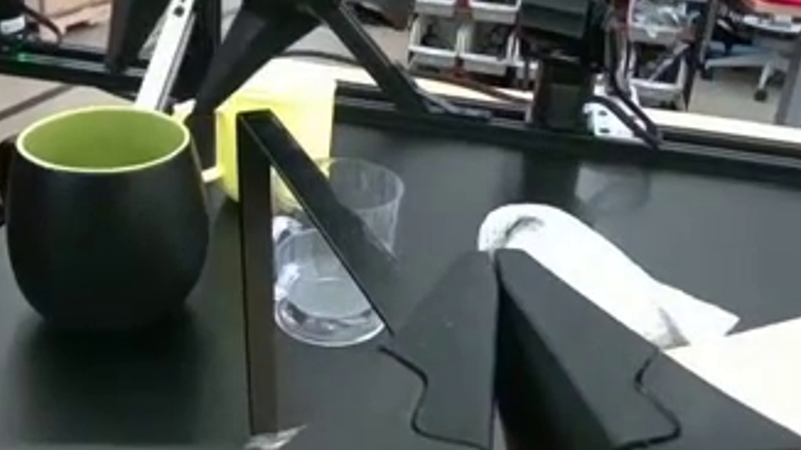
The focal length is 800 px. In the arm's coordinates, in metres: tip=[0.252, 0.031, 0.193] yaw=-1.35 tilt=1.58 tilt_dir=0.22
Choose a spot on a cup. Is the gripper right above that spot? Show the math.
Cup: pixel (94, 225)
Spot straight below the gripper: below the image
Error right in the image ~ -0.156 m
Error up in the image ~ 0.258 m
Image right, in the arm's axes = (cos(yaw), sin(yaw)) = (cos(-1.35), sin(-1.35)) = (0.219, -0.976)
Image up, in the arm's axes = (-sin(yaw), cos(yaw)) = (0.976, 0.219)
Move = error right * image right + error up * image up = -0.156 * (0.219, -0.976) + 0.258 * (0.976, 0.219) = (0.218, 0.209) m
New position = tip + move = (0.252, 0.031) + (0.218, 0.209) = (0.470, 0.240) m
Length of the move = sqrt(0.218**2 + 0.209**2) = 0.302 m
Lined up (within 0.02 m)? 0.302 >= 0.02, so no
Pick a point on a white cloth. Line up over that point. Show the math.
White cloth: pixel (657, 311)
Spot straight below the gripper: below the image
Error right in the image ~ 0.134 m
Error up in the image ~ 0.271 m
Image right, in the arm's axes = (cos(yaw), sin(yaw)) = (cos(-1.35), sin(-1.35)) = (0.219, -0.976)
Image up, in the arm's axes = (-sin(yaw), cos(yaw)) = (0.976, 0.219)
Move = error right * image right + error up * image up = 0.134 * (0.219, -0.976) + 0.271 * (0.976, 0.219) = (0.294, -0.071) m
New position = tip + move = (0.252, 0.031) + (0.294, -0.071) = (0.546, -0.040) m
Length of the move = sqrt(0.294**2 + (-0.071)**2) = 0.302 m
Lined up to begin with (within 0.02 m)? 0.302 >= 0.02, so no
